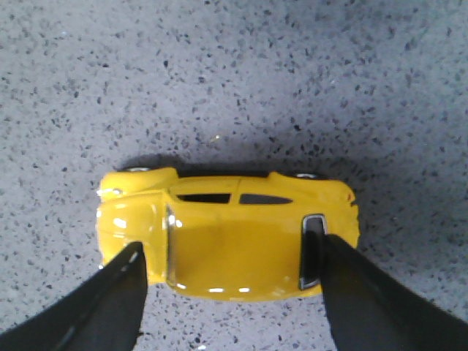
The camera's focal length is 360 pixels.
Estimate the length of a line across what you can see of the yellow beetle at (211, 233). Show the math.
Physical span ≈ 9.8 cm
Endpoints: (96, 229), (357, 240)
Apparent span = √((357 − 96)² + (240 − 229)²) = 261 px
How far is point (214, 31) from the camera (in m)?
0.149
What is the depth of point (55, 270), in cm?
17.0
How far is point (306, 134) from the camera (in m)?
0.151
